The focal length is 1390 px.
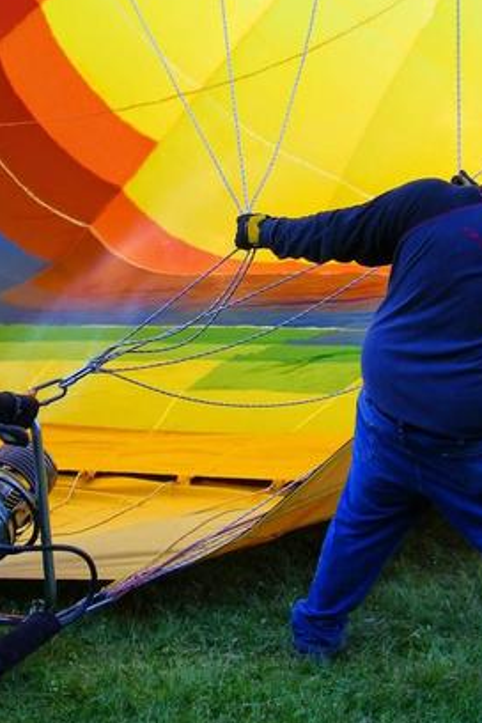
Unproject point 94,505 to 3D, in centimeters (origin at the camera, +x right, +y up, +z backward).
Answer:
(-39, -39, -375)

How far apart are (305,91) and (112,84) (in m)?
0.64

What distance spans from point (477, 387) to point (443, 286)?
192mm

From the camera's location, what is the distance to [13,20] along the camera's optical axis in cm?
447

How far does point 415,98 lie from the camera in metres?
4.30

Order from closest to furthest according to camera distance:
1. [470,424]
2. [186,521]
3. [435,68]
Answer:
1. [470,424]
2. [186,521]
3. [435,68]

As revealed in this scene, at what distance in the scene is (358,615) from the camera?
3.04m

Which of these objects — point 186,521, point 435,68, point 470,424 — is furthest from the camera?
point 435,68

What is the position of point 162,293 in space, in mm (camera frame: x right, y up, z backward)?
(-248, 214, -4361)

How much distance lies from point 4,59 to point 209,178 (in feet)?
2.58

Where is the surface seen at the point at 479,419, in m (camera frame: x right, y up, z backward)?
(0.42, -0.10, -2.49)

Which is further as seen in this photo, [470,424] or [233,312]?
[233,312]

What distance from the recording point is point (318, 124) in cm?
440

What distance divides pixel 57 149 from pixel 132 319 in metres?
0.68

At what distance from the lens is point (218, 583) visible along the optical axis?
10.6 feet

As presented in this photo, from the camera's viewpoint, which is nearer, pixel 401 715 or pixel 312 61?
pixel 401 715

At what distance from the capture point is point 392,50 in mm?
4342

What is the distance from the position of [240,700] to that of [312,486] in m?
0.58

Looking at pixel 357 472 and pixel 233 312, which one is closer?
pixel 357 472

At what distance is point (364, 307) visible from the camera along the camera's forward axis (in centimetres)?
423

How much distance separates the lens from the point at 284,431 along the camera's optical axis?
4.00 m

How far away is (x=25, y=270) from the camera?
454 centimetres

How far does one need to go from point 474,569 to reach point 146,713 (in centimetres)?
102
